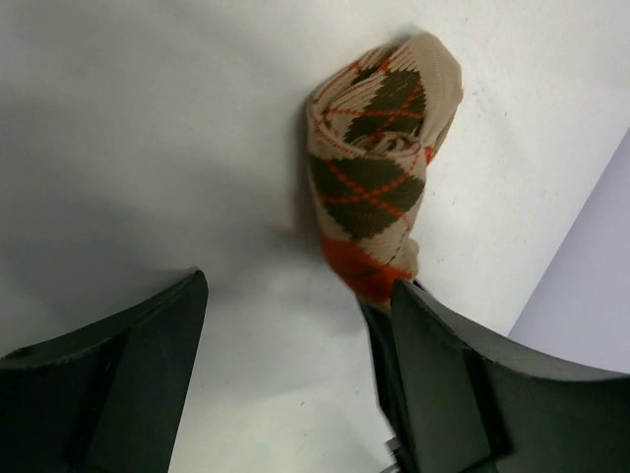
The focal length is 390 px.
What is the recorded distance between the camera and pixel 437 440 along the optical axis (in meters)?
0.094

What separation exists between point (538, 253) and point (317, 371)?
472 mm

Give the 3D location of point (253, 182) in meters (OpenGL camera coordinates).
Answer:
(-0.023, 0.022, -0.150)

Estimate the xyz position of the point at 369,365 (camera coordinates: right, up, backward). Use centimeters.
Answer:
(4.6, -10.2, -31.2)

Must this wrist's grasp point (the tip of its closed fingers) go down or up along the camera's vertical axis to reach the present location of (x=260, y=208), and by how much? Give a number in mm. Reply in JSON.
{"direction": "up", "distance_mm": 30}

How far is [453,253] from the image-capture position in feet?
1.084

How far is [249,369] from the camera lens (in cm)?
20.2

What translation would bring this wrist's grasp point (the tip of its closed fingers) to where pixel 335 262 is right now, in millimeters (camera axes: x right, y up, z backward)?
(15, 8, -11)

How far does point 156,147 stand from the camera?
0.118 meters

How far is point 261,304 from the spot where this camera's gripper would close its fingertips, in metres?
0.043

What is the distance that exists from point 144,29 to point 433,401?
0.124m

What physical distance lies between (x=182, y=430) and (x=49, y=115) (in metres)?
0.153

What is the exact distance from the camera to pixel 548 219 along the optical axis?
20.51 inches

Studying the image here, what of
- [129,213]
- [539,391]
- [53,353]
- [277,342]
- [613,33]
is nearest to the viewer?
[539,391]

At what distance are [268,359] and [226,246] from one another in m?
0.084

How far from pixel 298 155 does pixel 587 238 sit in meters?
0.718

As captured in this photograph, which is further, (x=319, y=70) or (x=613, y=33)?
(x=613, y=33)

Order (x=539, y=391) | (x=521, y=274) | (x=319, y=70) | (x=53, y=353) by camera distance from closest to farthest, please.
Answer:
(x=539, y=391), (x=53, y=353), (x=319, y=70), (x=521, y=274)

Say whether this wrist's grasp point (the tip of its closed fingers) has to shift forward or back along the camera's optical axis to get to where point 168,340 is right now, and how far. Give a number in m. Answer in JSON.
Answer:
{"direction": "back", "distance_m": 0.038}

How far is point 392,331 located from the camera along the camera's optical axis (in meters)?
0.165

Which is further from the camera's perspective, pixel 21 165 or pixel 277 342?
pixel 277 342

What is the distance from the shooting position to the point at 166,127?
118 mm

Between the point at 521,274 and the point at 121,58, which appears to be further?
the point at 521,274

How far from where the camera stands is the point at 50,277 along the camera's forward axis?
4.48 inches

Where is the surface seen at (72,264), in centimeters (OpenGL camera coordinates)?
(-7.4, -0.8, -11.6)

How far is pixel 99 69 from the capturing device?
9.9cm

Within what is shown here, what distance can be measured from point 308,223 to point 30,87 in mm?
117
